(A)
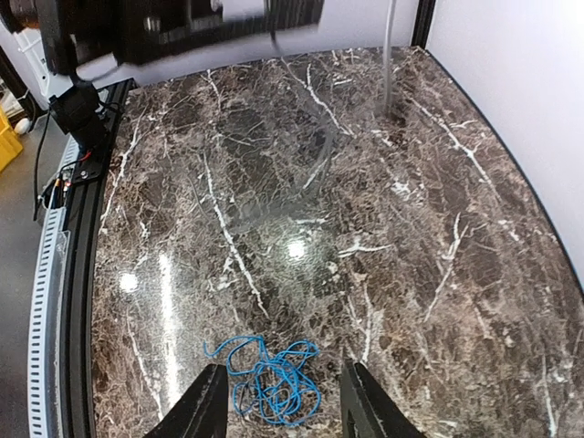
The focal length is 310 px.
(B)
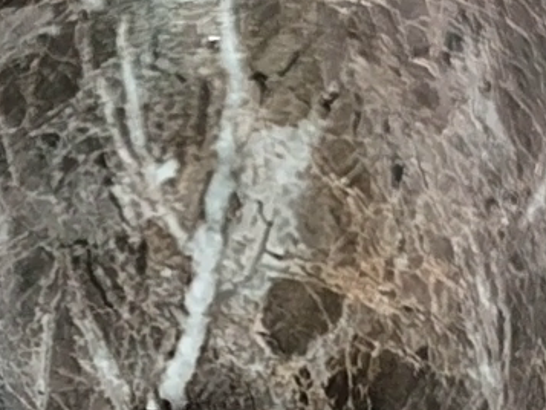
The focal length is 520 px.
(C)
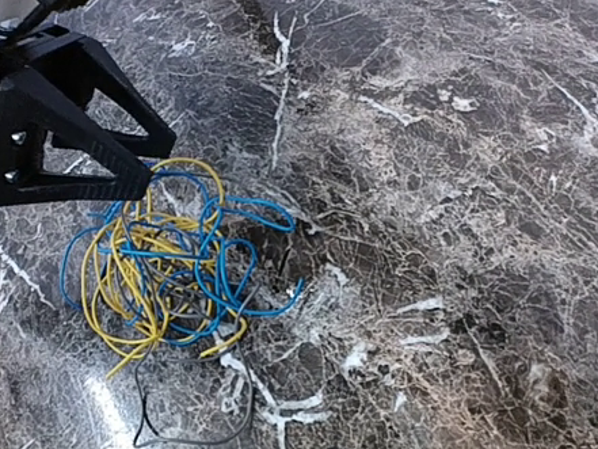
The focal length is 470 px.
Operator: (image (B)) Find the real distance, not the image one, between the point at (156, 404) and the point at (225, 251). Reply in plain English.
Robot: A string stretched from the point at (156, 404) to the point at (225, 251) would measure 1.4 in.
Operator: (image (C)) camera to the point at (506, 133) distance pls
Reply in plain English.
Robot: The camera is separated from the point at (506, 133) by 9.8 in.
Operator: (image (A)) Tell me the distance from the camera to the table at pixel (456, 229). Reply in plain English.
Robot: Measured from the camera, the table at pixel (456, 229) is 15.3 in away.
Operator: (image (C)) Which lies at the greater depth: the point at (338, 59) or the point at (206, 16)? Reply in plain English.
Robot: Out of the point at (338, 59) and the point at (206, 16), the one further from the camera is the point at (206, 16).
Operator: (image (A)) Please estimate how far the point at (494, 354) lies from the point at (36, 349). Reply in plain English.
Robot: distance from the point at (494, 354) to the point at (36, 349) is roughly 24.4 in
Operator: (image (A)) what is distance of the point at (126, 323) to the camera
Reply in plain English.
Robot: The point at (126, 323) has a depth from the camera of 13.9 in.
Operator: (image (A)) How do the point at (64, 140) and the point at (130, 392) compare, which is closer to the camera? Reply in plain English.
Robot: Between the point at (64, 140) and the point at (130, 392), the one closer to the camera is the point at (130, 392).
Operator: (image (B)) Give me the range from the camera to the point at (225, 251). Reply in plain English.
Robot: The image puts the point at (225, 251) at a depth of 4.0 in.
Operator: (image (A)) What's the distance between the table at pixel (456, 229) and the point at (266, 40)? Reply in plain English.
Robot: From the table at pixel (456, 229) to the point at (266, 40) it is 21.6 in.
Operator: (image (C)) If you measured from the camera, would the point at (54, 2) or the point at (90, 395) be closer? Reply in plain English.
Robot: Looking at the point at (54, 2) and the point at (90, 395), what sits nearer the lens is the point at (54, 2).
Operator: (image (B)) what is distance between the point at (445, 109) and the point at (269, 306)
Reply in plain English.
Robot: Between the point at (445, 109) and the point at (269, 306), the distance is 2.2 in.
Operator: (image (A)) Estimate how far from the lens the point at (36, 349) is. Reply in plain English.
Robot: The scene depth at the point at (36, 349) is 12.9 in.
